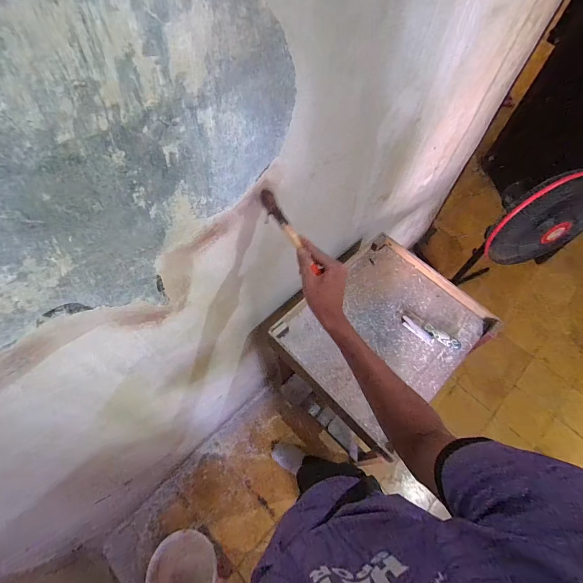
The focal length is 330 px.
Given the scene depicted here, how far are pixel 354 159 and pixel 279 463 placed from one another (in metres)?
1.236

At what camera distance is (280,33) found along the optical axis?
406mm

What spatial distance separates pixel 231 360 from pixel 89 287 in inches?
24.05

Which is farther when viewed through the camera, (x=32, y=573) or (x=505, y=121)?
(x=505, y=121)

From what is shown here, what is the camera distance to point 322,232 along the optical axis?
881 mm

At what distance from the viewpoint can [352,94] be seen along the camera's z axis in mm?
588

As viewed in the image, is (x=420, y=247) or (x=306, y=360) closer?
(x=306, y=360)

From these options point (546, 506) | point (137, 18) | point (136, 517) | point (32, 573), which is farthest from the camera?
point (136, 517)

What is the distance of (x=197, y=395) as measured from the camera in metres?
1.017

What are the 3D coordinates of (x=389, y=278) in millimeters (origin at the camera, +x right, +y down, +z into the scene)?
(316, -42, 1069)

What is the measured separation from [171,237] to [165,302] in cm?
14.7

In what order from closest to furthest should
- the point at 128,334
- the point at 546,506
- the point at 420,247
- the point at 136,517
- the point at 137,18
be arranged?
the point at 546,506, the point at 137,18, the point at 128,334, the point at 136,517, the point at 420,247

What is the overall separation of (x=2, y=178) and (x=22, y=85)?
8.4 centimetres

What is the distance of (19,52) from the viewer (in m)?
0.252

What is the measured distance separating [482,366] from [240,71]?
1.727m

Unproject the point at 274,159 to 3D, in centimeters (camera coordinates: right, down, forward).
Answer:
(-2.8, -21.9, 55.0)

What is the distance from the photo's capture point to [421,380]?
915 mm

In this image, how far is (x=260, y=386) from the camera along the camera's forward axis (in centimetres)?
150.6

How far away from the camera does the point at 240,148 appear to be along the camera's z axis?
48.3cm

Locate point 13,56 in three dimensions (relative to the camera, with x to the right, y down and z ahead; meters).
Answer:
(-0.211, -0.178, 0.251)

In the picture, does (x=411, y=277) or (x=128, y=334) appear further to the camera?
(x=411, y=277)

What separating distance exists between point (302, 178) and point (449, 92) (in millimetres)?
568

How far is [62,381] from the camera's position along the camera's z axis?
54.1 centimetres
